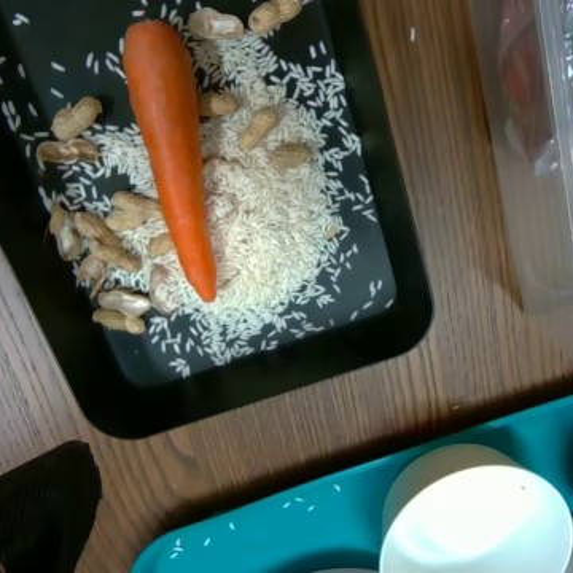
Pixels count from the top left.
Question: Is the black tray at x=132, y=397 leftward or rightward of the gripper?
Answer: Going by the photo, left.

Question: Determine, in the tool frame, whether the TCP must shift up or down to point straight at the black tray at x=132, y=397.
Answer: Go down.

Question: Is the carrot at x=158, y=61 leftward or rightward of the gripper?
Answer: Going by the photo, left.

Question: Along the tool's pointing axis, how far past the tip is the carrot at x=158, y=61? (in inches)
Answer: That'd be 7.0 inches.

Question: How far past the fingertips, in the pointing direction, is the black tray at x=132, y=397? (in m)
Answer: About 0.163 metres.

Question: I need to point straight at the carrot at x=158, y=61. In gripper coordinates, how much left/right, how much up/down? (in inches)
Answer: Shift 3.3 inches left and 2.4 inches up.

